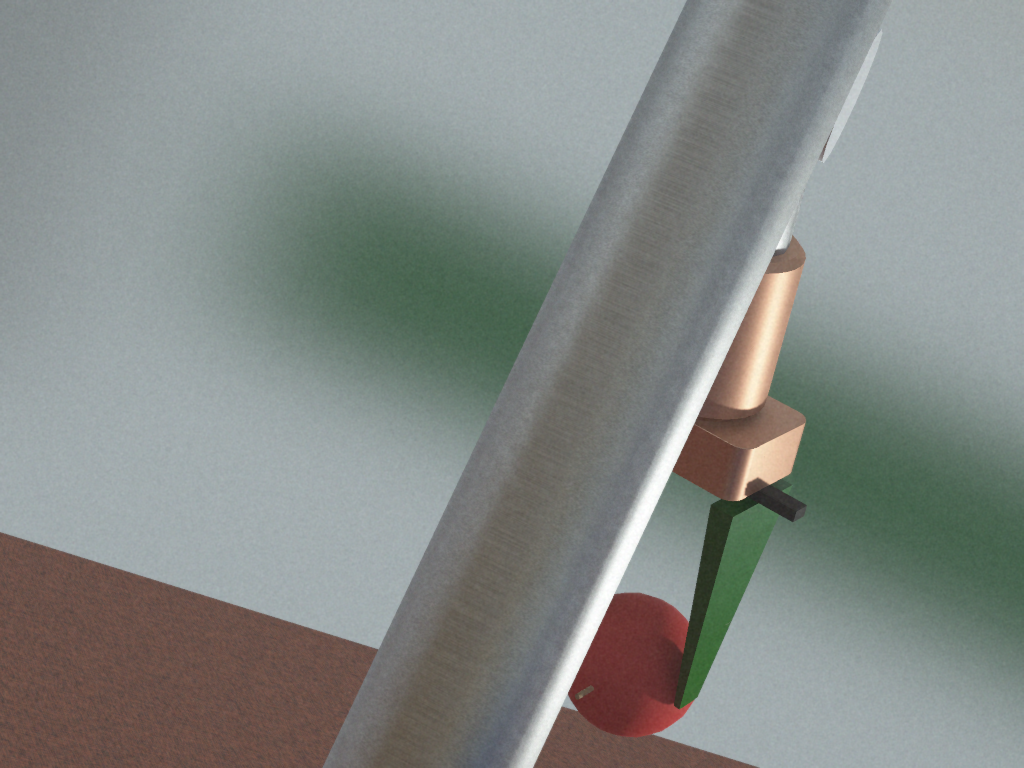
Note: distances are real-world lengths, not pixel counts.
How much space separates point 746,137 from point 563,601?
0.342 feet

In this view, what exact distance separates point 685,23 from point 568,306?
0.067 meters

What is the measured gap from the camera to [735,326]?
442 millimetres

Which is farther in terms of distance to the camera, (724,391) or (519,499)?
(724,391)

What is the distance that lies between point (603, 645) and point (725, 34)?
0.484m

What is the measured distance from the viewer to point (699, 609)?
0.849 meters

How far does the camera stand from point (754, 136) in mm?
432

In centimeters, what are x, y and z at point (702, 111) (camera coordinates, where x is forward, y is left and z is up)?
(43.3, -4.0, 5.7)

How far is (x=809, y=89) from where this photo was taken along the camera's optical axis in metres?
0.436

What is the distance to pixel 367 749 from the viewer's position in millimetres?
429

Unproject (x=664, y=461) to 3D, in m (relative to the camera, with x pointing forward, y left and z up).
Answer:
(0.438, -0.032, -0.016)

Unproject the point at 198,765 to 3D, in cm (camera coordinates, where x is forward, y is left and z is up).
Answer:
(382.5, 58.2, -70.8)

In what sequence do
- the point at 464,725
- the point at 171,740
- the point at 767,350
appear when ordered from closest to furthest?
the point at 464,725
the point at 767,350
the point at 171,740

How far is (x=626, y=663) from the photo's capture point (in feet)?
2.878

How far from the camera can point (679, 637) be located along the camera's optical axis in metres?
0.887

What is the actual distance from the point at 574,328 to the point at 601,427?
22mm

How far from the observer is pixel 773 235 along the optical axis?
442mm

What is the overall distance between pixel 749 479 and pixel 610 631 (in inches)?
4.35

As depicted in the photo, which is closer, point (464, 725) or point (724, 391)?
point (464, 725)

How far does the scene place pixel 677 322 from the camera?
0.430m

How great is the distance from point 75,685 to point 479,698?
3669 mm

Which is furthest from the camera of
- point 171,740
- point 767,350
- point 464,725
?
point 171,740
